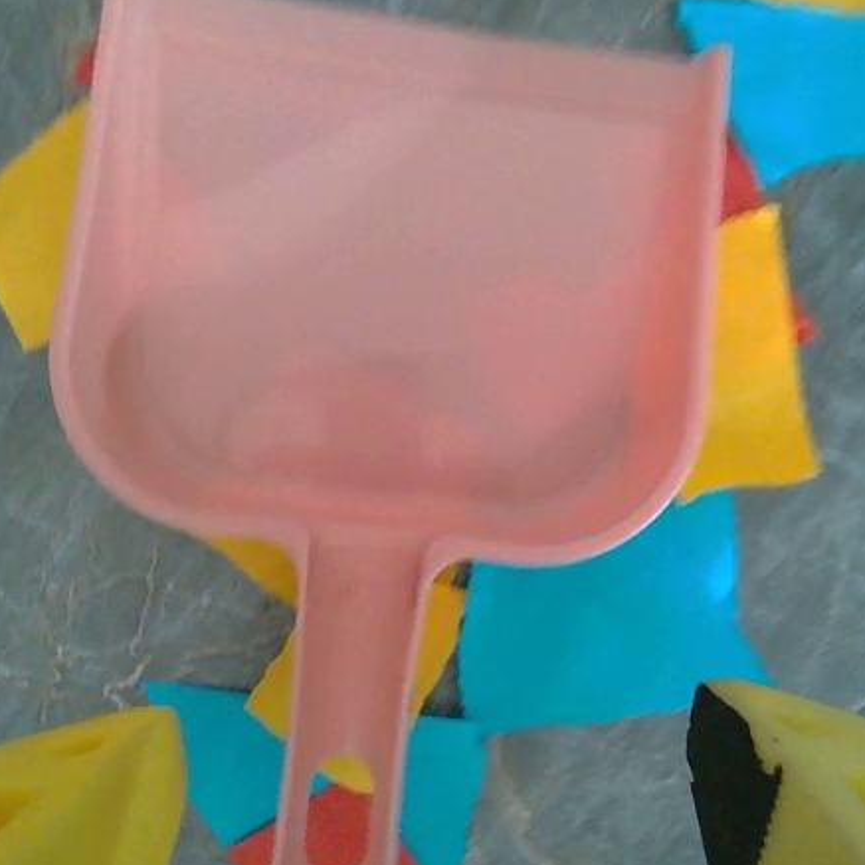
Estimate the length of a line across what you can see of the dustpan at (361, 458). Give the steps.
Real size ≈ 12.7 cm
Endpoints: (59, 411), (663, 506)
Apparent size = √((663 − 59)² + (506 − 411)²) = 611 px
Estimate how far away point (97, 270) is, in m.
0.178
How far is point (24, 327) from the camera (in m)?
0.184
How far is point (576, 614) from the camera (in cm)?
19.3
